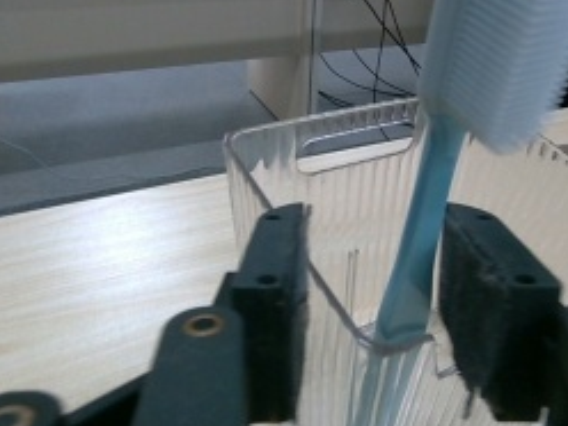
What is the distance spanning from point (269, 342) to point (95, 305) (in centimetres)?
21.0

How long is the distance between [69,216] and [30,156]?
158.3cm

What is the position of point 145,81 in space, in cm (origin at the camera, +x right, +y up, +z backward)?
(-61.5, 59.3, -230.3)

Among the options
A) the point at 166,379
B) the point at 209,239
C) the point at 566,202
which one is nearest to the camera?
the point at 166,379

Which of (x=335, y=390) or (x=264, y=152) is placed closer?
(x=335, y=390)

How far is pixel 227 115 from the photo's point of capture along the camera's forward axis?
2.023 metres

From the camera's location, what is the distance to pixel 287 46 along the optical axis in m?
1.561

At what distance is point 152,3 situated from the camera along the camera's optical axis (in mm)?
1363

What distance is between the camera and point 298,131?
0.179 meters

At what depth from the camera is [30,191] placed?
5.158 ft

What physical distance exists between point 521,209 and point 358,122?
7.1cm

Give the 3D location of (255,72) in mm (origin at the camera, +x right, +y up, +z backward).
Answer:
(-113, 582, -2070)

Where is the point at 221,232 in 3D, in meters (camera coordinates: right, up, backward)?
(-0.038, -0.012, -0.314)

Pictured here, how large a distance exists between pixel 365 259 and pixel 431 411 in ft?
0.333

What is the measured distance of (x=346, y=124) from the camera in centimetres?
18.5

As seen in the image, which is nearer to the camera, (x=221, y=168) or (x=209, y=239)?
(x=209, y=239)

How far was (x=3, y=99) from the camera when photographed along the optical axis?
210.7 centimetres

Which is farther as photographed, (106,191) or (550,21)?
(106,191)

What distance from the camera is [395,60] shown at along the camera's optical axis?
1848mm

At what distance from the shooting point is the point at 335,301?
100 millimetres

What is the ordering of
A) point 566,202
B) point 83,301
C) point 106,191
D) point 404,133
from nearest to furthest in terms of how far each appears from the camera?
point 566,202
point 404,133
point 83,301
point 106,191

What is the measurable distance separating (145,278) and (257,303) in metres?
0.218

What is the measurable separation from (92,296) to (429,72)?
0.233 metres
